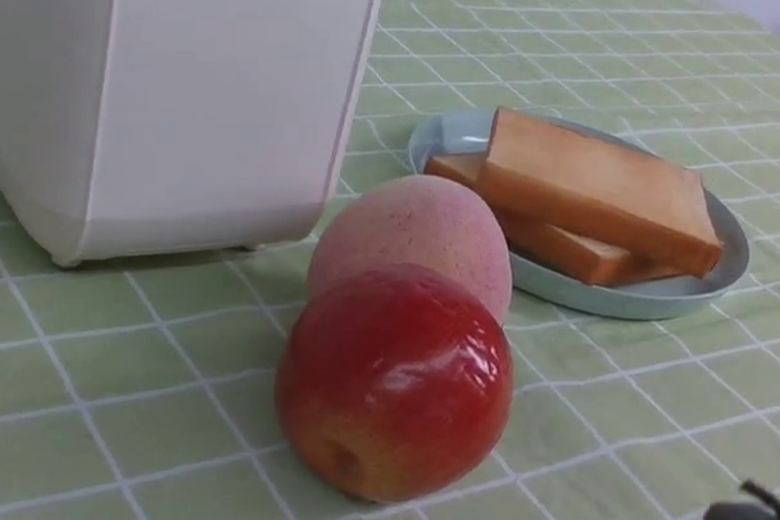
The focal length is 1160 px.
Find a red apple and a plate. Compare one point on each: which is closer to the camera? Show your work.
Red apple: at (397, 365), depth ≈ 35.3 cm
Plate: at (453, 134), depth ≈ 63.0 cm
Comparison: 35.3 < 63.0
Answer: red apple
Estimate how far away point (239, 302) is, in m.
0.459
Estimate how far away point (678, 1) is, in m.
0.964
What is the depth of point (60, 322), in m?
0.419
